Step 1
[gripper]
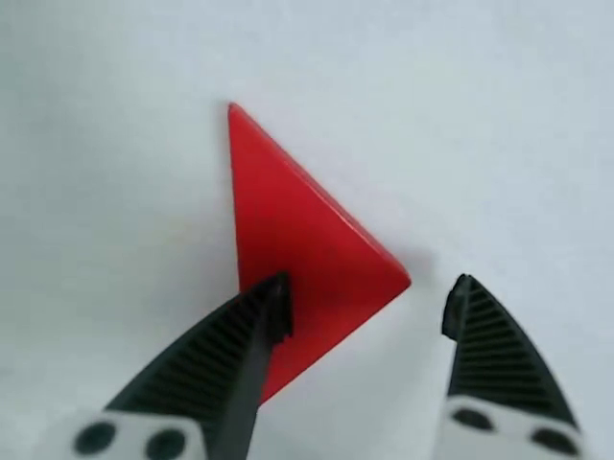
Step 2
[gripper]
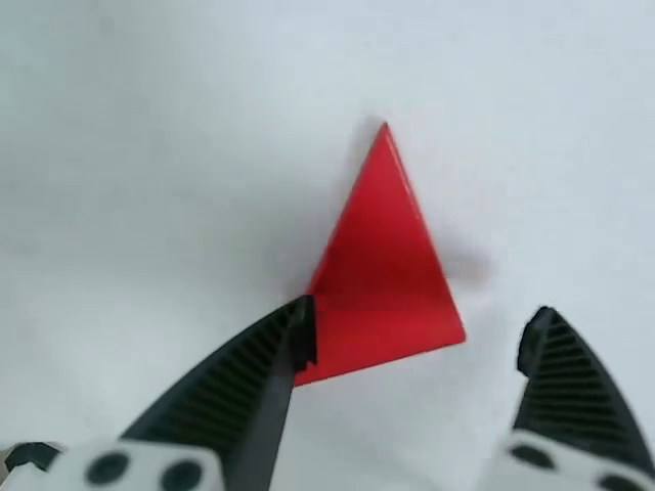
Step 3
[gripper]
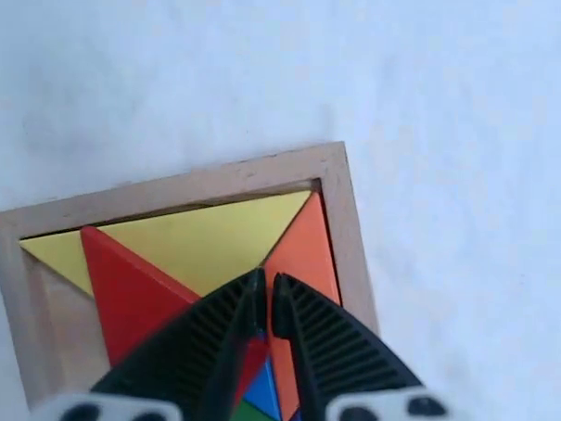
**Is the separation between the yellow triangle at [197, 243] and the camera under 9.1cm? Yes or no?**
no

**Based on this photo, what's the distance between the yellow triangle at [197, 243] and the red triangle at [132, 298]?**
2.7cm

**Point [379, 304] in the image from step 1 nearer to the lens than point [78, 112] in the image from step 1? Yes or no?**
no

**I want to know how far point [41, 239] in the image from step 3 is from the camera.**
13.6cm

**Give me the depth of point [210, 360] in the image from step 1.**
9.3cm

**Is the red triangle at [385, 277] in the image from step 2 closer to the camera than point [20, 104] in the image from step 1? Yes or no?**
no

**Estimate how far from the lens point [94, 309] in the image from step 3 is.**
14.5cm

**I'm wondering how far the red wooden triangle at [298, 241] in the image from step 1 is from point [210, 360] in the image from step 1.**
4.6cm

